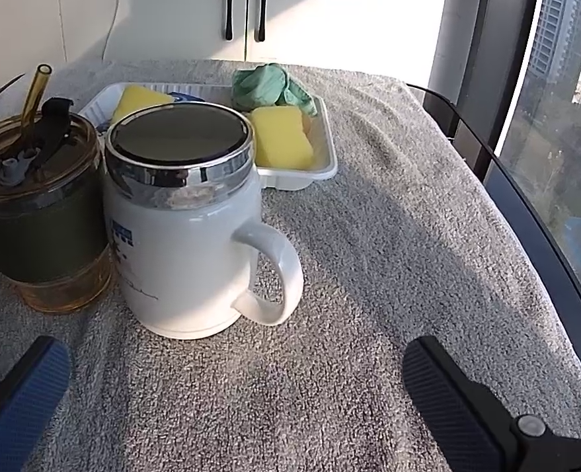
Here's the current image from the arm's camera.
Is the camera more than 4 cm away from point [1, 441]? yes
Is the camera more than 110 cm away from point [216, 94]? no
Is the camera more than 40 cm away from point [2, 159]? no
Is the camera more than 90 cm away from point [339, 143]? no
